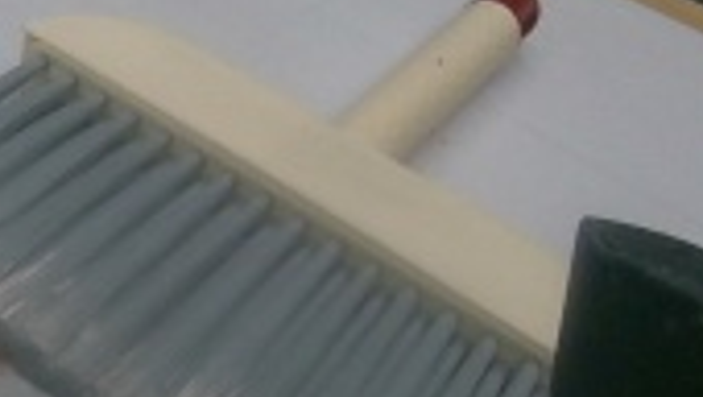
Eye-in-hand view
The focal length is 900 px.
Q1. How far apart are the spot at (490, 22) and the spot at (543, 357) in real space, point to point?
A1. 0.141m.

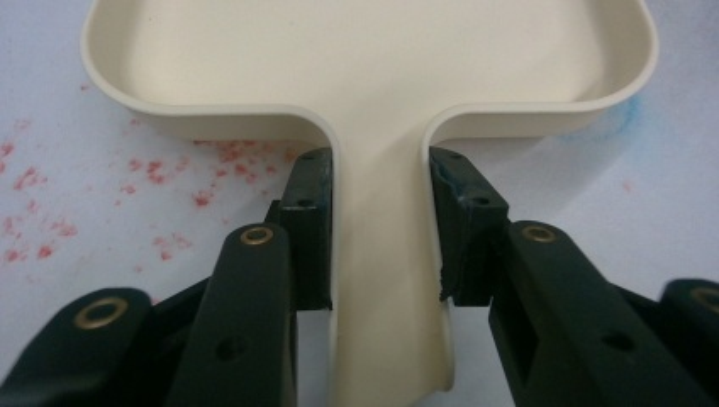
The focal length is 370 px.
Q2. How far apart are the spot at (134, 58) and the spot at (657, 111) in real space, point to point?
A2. 0.186m.

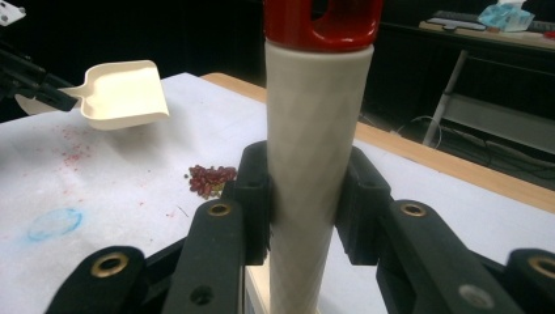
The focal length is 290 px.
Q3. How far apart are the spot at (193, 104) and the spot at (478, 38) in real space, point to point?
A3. 0.927m.

